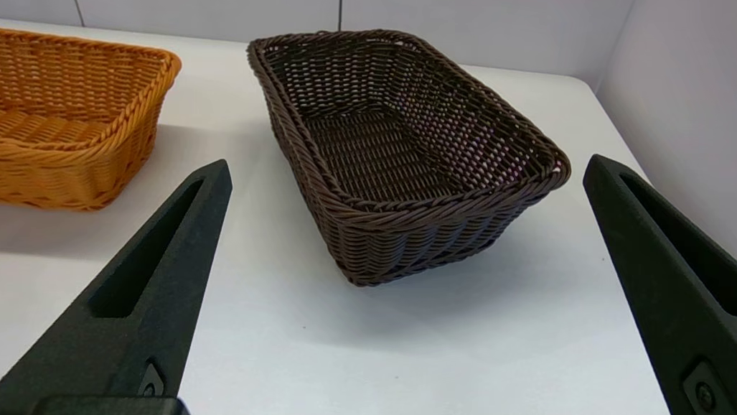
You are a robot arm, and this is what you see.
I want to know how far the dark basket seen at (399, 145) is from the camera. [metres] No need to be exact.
Estimated at 0.47 m.

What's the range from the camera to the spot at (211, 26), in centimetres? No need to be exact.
Roughly 65 cm from the viewpoint.

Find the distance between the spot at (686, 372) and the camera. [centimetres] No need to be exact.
It's 8 cm away.

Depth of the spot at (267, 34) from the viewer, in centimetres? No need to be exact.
It's 65 cm away.

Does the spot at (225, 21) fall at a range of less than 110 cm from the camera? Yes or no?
yes

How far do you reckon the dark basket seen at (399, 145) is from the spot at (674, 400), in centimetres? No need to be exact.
About 40 cm.

